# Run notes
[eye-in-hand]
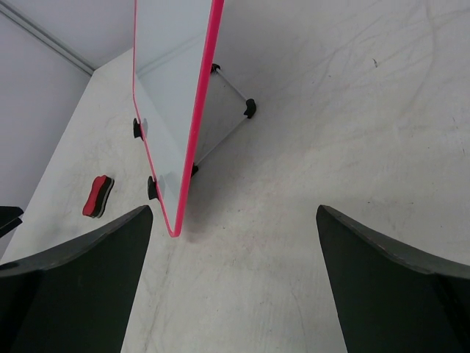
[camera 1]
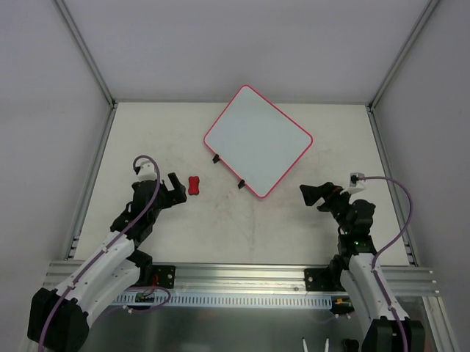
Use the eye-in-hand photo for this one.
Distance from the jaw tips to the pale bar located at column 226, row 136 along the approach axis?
7 inches
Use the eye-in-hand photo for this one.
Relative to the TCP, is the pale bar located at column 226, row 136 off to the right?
no
